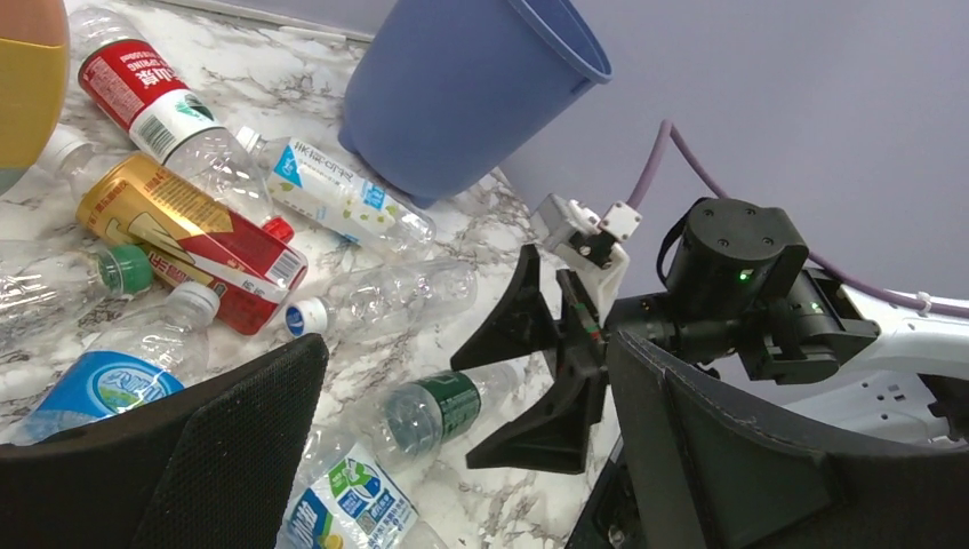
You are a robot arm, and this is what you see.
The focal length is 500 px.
Query: Moving straight at a fixed speed, which of the green label near column 449, row 386 or the blue label near column 112, row 382 would take the camera more seconds to touch?
Result: the green label
Query: If the white-capped bottle near column 314, row 183 and the blue label near column 112, row 382 traded places in a tray, with the blue label near column 112, row 382 moving to where the white-capped bottle near column 314, row 183 is, which way in the image would the blue label near column 112, row 382 move, right or left?
Result: right
Query: If this photo were printed on thin paper, held up to a light and viewed from the back, on which side would the white-capped bottle near column 314, row 183 be: right or left?
Result: right
Query: A person faces the camera. To push the green label near column 449, row 386 toward the blue label near column 112, row 382, which way should they slide it, their right or left?
Result: right
Query: If they were exactly equal in size, which would fill more of the frame: the white-capped bottle near column 314, row 183 or the blue label near column 112, row 382?
Result: the blue label
